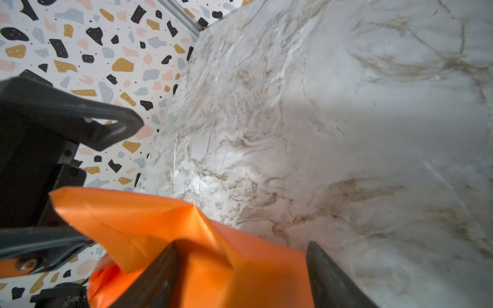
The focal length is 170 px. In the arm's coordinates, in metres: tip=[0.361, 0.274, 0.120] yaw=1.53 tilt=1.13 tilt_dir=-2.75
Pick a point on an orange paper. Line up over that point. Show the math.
Orange paper: pixel (237, 270)
Spot straight below the gripper: (243, 251)
Offset right in the image ~ 0.010 m (as if seen from straight overhead; perspective puts the point's pixel left of the landing spot)
Offset up in the image ~ -0.007 m
Image right, in the arm's axes = (cos(yaw), sin(yaw)) = (cos(1.53), sin(1.53)) = (0.041, 0.999)
Image up, in the arm's axes = (-sin(yaw), cos(yaw)) = (-0.999, 0.041)
Move = offset right * image right + offset up * image up = 0.010 * (0.041, 0.999) + (-0.007) * (-0.999, 0.041) = (0.007, 0.010) m
Goal = tip + move = (0.361, 0.274) + (0.007, 0.010) = (0.368, 0.284) m
Distance to move = sqrt(0.007**2 + 0.010**2) = 0.012 m
Lined up before the move (within 0.02 m)? 0.012 < 0.02, so yes
